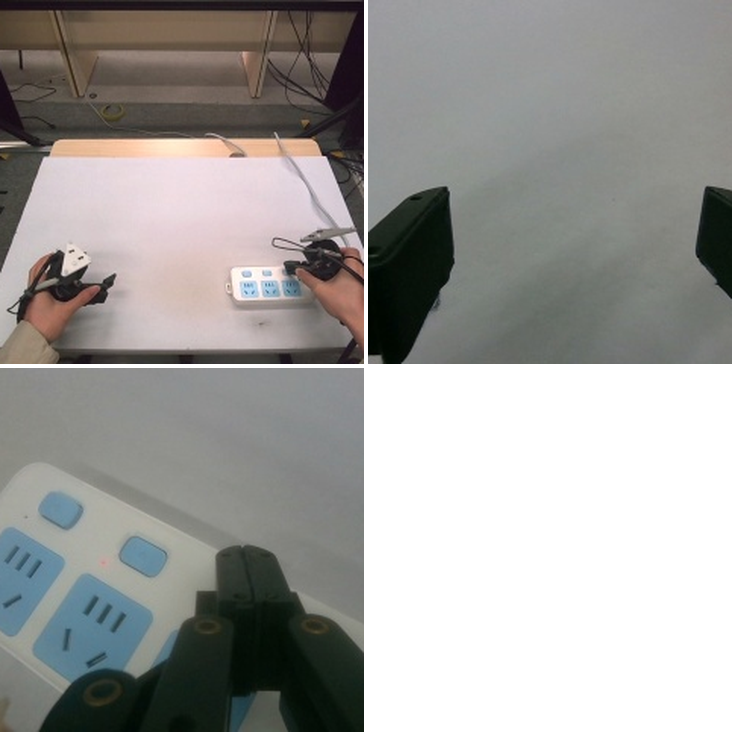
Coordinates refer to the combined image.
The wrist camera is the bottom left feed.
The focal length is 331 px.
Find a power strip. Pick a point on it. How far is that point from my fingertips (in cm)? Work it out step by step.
Where the fingertips would meet: at (239, 568), depth ≈ 11.2 cm
Power strip: at (67, 596), depth ≈ 12.3 cm
Forward = object depth - fingertip depth = 12.3 - 11.2 = 1.1 cm
Right of the fingertips ≈ -6.3 cm
Down from the fingertips ≈ 1.1 cm
Total distance = √(forward² + right² + down²) = √(1.1² + (-6.3)² + 1.1²) = 6.5 cm
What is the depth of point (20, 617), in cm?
12.2
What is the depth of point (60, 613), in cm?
12.1
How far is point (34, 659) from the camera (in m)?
0.117
